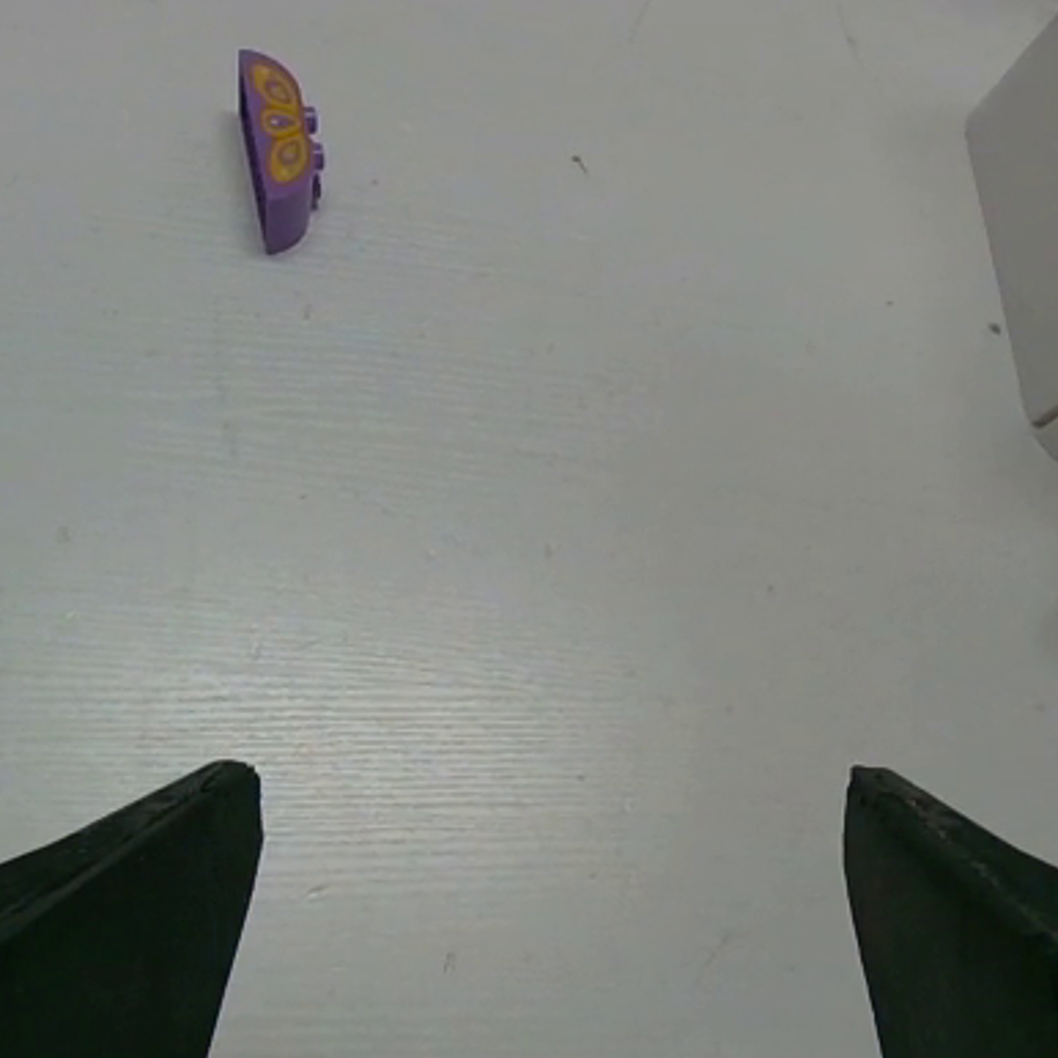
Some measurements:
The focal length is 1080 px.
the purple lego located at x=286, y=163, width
24 mm

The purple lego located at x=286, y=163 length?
63 mm

